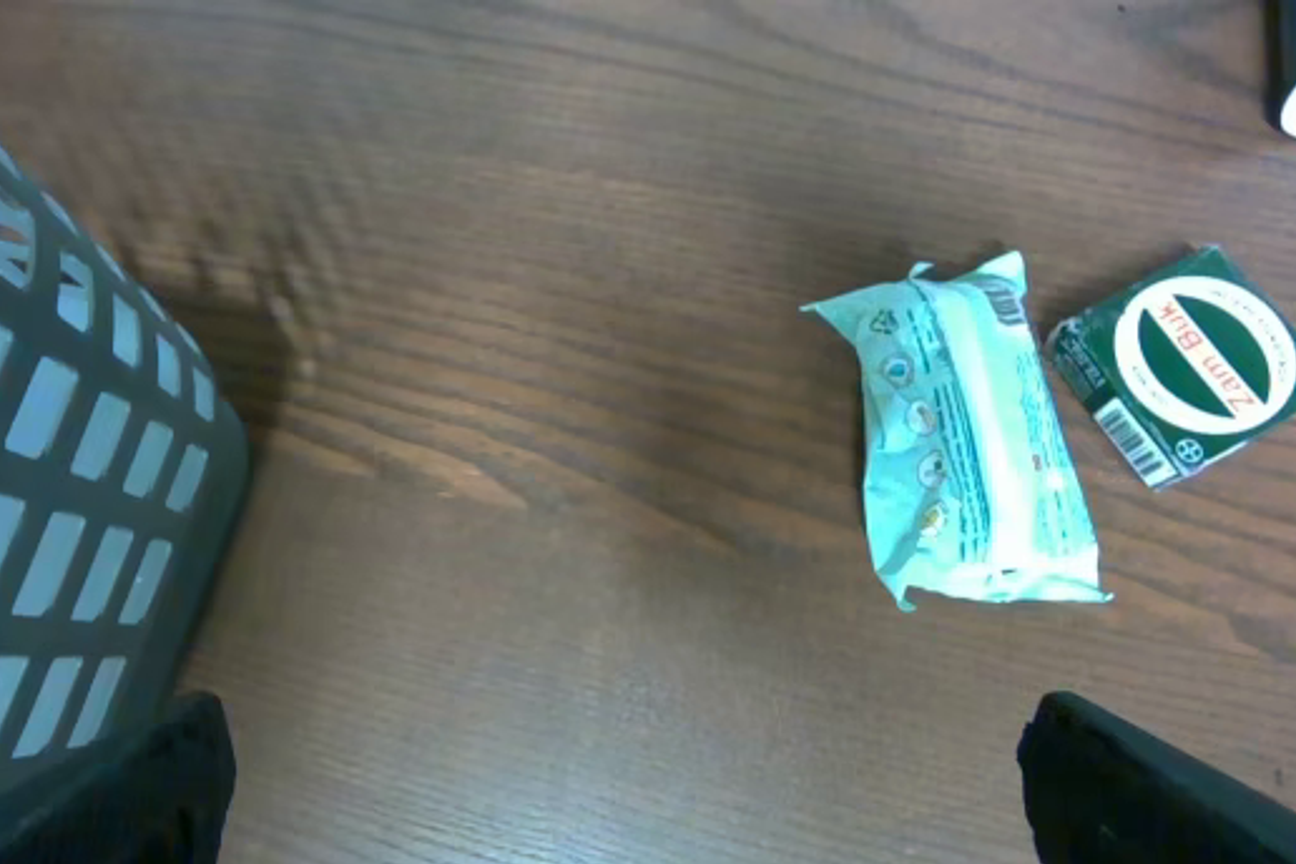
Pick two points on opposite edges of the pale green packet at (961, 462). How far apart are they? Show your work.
Real span ≈ 11.0 cm
Edges: (912, 274), (998, 602)
Span in pixels = √((998 − 912)² + (602 − 274)²) = 339 px
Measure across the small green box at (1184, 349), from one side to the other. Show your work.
Real span ≈ 6.3 cm
Edges: (1145, 279), (1240, 448)
Span in pixels = √((1240 − 1145)² + (448 − 279)²) = 194 px
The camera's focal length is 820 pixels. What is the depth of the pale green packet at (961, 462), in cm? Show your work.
Distance from the camera = focal length × real span ÷ span in pixels = 820 × 11.0 ÷ 339 = 26.6 cm
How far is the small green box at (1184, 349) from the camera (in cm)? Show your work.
Distance from the camera = focal length × real span ÷ span in pixels = 820 × 6.3 ÷ 194 = 26.6 cm
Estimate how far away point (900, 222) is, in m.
0.32
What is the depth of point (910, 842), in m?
0.26
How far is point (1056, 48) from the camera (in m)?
0.34
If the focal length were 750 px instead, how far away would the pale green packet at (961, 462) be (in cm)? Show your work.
Distance from the camera = focal length × real span ÷ span in pixels = 750 × 11.0 ÷ 339 = 24.3 cm
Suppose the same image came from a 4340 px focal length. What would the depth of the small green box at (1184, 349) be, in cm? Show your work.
Distance from the camera = focal length × real span ÷ span in pixels = 4340 × 6.3 ÷ 194 = 140.9 cm
